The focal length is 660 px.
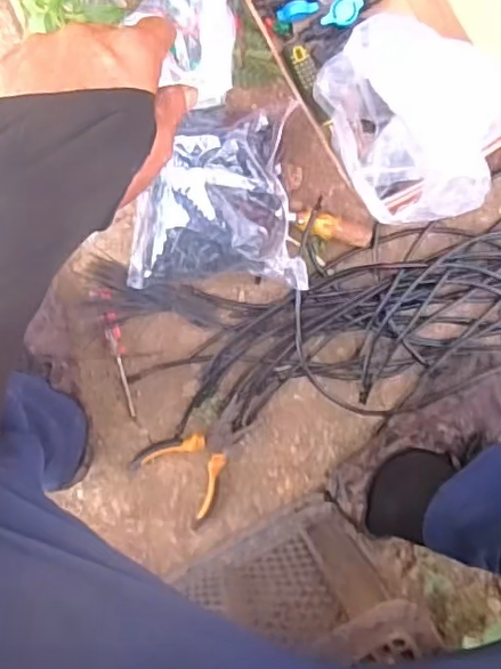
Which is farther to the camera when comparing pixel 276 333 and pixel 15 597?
pixel 276 333

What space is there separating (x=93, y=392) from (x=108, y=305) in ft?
0.363

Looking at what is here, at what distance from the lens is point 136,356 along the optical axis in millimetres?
758

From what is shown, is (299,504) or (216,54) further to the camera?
(299,504)

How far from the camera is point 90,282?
727 mm

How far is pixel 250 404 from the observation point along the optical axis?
78.6 centimetres

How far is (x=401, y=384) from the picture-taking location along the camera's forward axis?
2.579ft

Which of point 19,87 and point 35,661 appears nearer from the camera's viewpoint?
point 19,87

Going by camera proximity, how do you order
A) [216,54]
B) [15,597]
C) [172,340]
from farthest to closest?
[172,340], [216,54], [15,597]

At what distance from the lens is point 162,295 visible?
2.454 feet

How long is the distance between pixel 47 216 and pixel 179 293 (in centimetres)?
50.0

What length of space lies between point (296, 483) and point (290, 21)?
1.735 ft

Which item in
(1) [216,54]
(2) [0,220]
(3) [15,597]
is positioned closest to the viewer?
(2) [0,220]

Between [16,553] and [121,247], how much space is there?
1.544 ft

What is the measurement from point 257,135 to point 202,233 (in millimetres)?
123

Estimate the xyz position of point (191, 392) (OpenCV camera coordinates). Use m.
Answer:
(-0.071, 0.066, 0.775)

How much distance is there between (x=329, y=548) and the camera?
68.6 cm

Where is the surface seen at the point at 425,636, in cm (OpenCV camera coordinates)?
(12.8, 22.4, 52.8)

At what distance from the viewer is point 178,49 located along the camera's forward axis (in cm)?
66.7

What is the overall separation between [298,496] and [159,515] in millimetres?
164

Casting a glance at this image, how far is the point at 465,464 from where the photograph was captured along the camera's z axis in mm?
706

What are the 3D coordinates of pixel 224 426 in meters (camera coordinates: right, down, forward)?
(-0.033, 0.106, 0.782)

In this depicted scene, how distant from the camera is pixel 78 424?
2.139 feet
